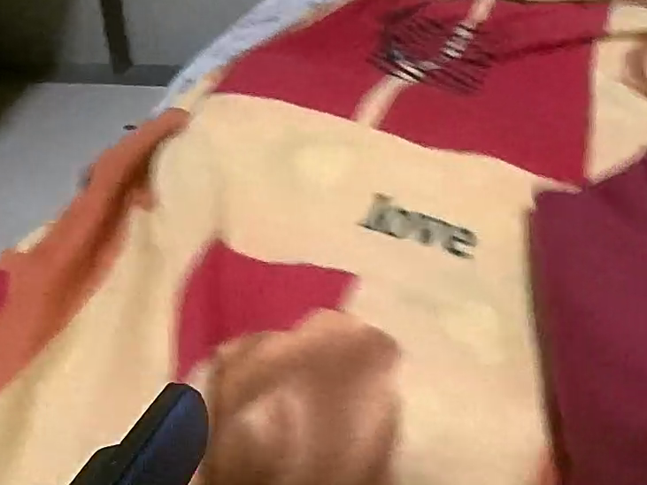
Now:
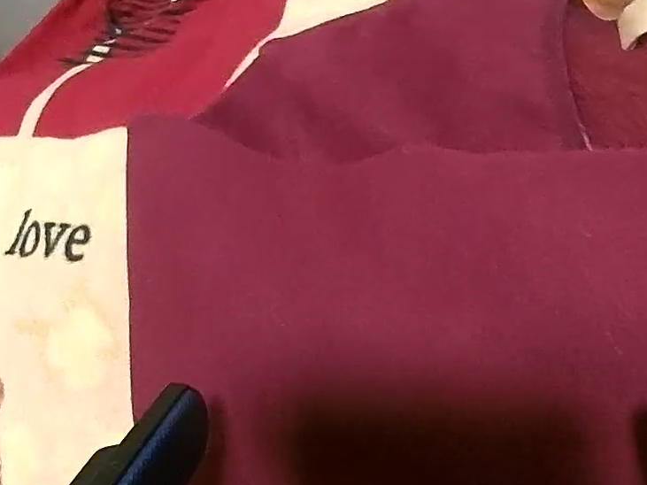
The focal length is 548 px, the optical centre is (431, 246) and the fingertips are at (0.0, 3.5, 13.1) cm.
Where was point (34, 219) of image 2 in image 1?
[398, 206]
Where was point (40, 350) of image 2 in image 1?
[436, 324]
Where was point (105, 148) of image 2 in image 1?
[485, 171]
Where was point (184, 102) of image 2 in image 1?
[541, 156]
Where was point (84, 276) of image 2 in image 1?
[477, 273]
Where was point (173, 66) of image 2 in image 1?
[505, 116]
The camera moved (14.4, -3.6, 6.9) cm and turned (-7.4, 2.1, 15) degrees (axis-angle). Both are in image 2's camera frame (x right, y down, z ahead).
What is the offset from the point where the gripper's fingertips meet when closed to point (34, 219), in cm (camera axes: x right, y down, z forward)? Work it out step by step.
Same point in image 1: (398, 206)
Lens distortion: too large to triangulate
Depth by eye ≈ 19.9 cm
Right of the camera ≈ -17.9 cm
Down from the camera ≈ -1.2 cm
From the fingertips = (right, down, depth) - fingertips = (-17.9, -1.2, 19.9) - (0.0, 3.5, 13.1) = (-17.9, -4.7, 6.8) cm
Between the fingers? no
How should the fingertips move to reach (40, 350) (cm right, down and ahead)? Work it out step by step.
Same point in image 1: (436, 324)
Lens distortion: too large to triangulate
Depth by eye ≈ 16.2 cm
Right of the camera ≈ -14.5 cm
Down from the camera ≈ 3.9 cm
From the fingertips = (right, down, depth) - fingertips = (-14.5, 3.9, 16.2) - (0.0, 3.5, 13.1) = (-14.5, 0.4, 3.1) cm
Between the fingers? no
